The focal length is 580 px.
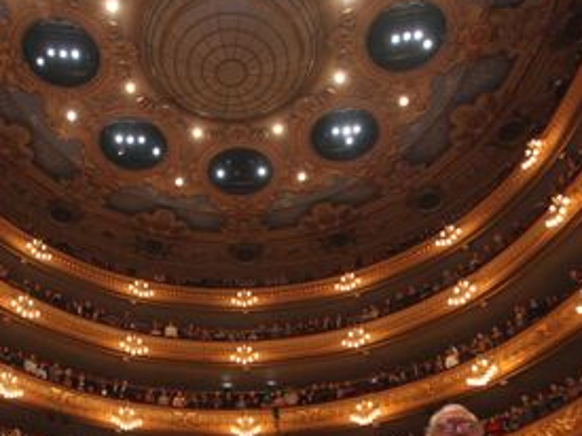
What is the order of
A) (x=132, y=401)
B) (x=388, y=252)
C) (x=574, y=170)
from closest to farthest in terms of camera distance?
(x=574, y=170) < (x=132, y=401) < (x=388, y=252)

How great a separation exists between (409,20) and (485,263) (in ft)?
27.9

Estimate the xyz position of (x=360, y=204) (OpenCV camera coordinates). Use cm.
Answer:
(292, -53, 2556)

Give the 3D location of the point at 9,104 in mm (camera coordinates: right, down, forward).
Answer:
(-10128, -4036, 20564)

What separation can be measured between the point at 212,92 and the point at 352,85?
517 cm

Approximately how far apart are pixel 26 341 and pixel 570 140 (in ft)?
64.1

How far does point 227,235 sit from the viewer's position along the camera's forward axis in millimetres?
26260

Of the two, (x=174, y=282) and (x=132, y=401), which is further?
(x=174, y=282)

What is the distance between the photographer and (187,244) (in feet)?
85.9

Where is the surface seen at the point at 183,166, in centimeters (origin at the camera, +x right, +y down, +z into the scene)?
(-450, -209, 2397)

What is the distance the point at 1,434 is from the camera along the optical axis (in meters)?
17.1

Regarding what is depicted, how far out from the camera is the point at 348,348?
22108 millimetres

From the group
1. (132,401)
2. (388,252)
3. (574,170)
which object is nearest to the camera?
(574,170)

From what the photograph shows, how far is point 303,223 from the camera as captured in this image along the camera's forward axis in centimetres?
2613

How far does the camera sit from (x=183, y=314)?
24.4m

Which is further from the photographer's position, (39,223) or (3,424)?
(39,223)

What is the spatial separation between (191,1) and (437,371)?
1470 cm

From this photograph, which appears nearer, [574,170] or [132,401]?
[574,170]

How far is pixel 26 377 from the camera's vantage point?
18233 millimetres

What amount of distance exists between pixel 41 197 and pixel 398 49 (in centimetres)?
1489

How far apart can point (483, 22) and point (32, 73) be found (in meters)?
15.2

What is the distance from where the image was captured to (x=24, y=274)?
71.3 ft

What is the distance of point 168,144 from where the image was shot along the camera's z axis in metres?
23.4
